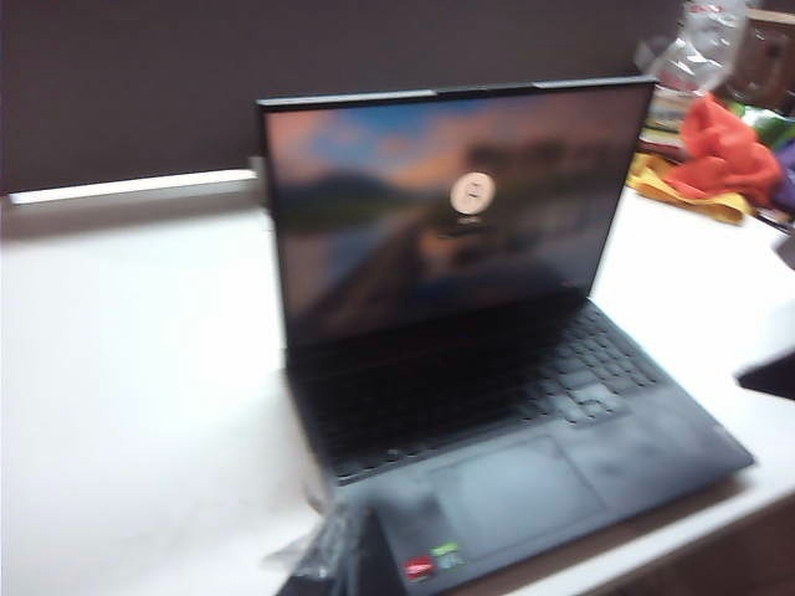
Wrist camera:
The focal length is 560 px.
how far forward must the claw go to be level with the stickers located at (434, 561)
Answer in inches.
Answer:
7.6
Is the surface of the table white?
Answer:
Yes, the tabletop is white.
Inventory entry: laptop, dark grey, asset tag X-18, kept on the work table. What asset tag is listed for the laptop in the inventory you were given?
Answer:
Asset tag X-18.
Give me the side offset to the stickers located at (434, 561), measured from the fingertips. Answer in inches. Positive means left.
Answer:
-1.0
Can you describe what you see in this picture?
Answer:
I see a blurry view of an open dark laptop on a white table, with its screen lit, and a pile of colourful items, including something red-orange and something yellow, in the far right corner.
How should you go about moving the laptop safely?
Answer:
I should support it from underneath its base and avoid lifting it by the screen.
